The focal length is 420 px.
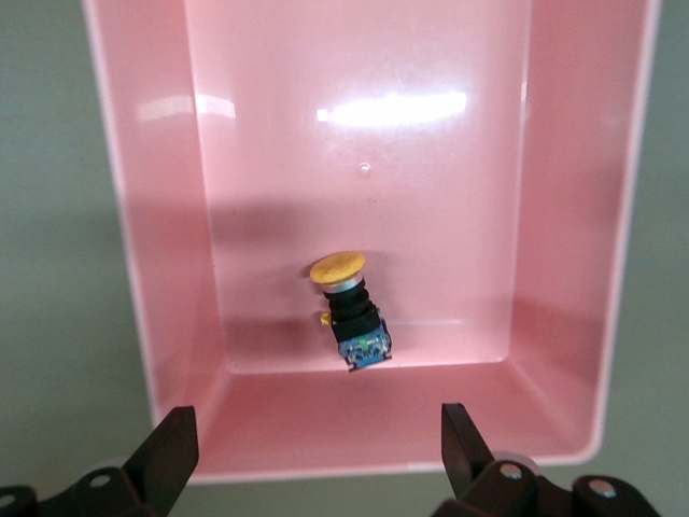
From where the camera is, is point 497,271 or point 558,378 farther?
point 497,271

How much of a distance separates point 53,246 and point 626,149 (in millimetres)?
354

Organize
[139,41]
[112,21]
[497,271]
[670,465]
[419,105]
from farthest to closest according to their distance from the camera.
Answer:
[670,465], [497,271], [419,105], [139,41], [112,21]

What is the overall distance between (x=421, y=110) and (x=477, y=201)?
0.074m

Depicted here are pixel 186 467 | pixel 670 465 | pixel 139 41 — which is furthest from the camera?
pixel 670 465

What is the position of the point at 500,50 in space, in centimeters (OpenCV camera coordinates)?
(9.9, -13.5, 26.6)

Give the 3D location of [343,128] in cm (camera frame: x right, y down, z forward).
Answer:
(-0.2, -8.7, 27.7)

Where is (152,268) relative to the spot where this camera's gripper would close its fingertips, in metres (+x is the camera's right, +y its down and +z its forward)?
(-0.090, -0.055, 0.051)

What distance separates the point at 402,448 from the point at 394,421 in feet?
0.075

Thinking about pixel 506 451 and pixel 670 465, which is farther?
pixel 670 465

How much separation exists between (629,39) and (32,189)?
35.9cm

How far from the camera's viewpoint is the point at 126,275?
11.70 inches

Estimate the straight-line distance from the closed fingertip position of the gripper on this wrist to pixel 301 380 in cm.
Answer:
15.0

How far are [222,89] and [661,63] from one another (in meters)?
0.291

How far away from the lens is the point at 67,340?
308 millimetres

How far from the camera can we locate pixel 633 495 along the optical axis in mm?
94

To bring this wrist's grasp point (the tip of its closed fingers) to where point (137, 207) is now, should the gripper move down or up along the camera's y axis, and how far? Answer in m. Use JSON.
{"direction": "up", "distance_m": 0.086}

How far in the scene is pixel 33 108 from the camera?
0.879 ft

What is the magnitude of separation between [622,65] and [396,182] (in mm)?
138

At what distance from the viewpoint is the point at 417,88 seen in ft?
0.890

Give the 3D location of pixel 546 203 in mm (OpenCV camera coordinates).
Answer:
(125, -36, 259)

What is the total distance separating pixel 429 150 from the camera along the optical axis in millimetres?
281

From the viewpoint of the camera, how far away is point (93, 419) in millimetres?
325

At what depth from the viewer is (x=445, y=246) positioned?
0.299m

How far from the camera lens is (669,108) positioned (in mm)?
281

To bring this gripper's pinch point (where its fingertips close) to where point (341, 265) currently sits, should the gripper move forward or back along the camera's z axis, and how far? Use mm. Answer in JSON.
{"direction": "forward", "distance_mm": 116}

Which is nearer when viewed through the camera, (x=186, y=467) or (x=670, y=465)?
(x=186, y=467)
